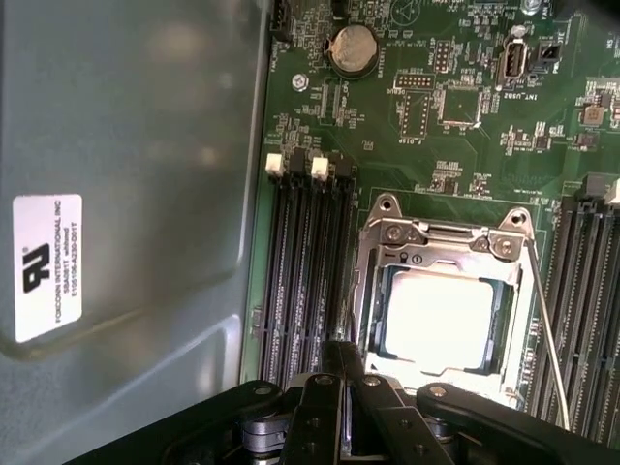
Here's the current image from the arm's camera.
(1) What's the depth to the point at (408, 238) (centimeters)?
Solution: 17.0
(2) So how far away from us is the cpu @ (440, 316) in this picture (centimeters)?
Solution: 16.6
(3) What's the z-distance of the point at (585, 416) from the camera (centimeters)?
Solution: 16.1
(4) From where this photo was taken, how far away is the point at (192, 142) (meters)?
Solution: 0.132
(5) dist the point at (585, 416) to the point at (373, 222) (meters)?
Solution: 0.122
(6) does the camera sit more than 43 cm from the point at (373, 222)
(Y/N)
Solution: N
